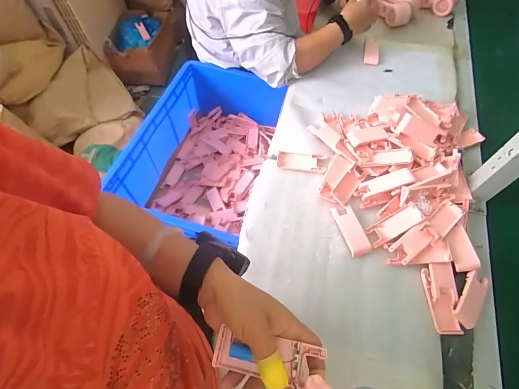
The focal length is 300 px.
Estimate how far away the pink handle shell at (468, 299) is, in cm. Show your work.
Opposite edges: (485, 277), (465, 329)
Physical span ≈ 9.3 cm
Span in pixels = √((485 - 465)² + (329 - 277)²) = 56 px
Distance from the camera = focal length × physical span / span in pixels = 300 × 9.3 / 56 = 49.8 cm
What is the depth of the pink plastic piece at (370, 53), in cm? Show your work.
Opposite edges: (372, 38), (370, 65)
Physical span ≈ 7.5 cm
Span in pixels = √((372 - 370)² + (65 - 38)²) = 27 px
Distance from the camera = focal length × physical span / span in pixels = 300 × 7.5 / 27 = 83.3 cm
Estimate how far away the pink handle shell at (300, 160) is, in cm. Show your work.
Opposite edges: (276, 159), (328, 165)
Physical span ≈ 11.2 cm
Span in pixels = √((328 - 276)² + (165 - 159)²) = 52 px
Distance from the camera = focal length × physical span / span in pixels = 300 × 11.2 / 52 = 64.6 cm
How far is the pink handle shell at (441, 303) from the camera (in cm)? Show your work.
Opposite edges: (435, 263), (449, 334)
Physical span ≈ 12.3 cm
Span in pixels = √((449 - 435)² + (334 - 263)²) = 72 px
Distance from the camera = focal length × physical span / span in pixels = 300 × 12.3 / 72 = 51.2 cm
